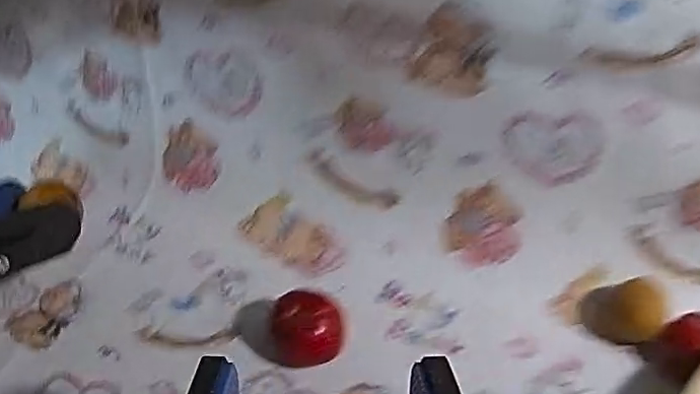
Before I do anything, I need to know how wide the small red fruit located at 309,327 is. Just about 1.0 in.
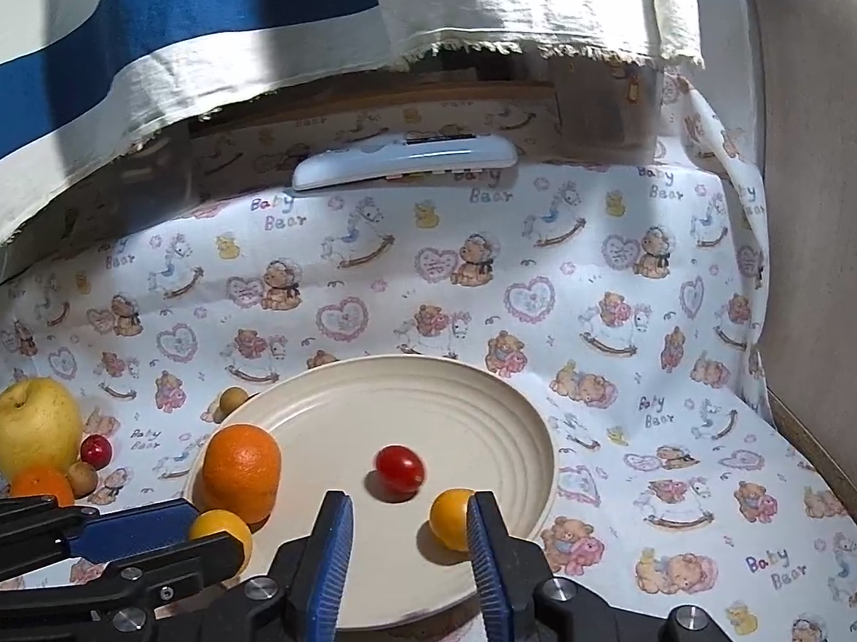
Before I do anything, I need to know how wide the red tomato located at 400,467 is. Just about 1.1 in.
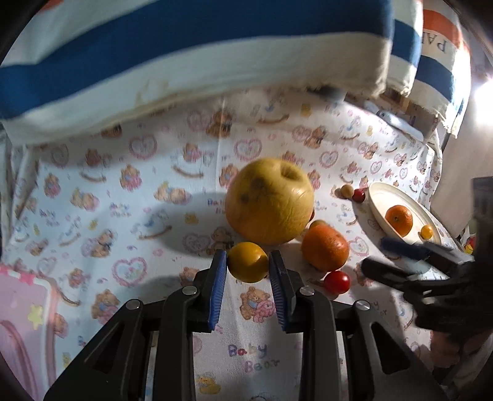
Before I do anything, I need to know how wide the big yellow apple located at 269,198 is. Just about 3.3 in.
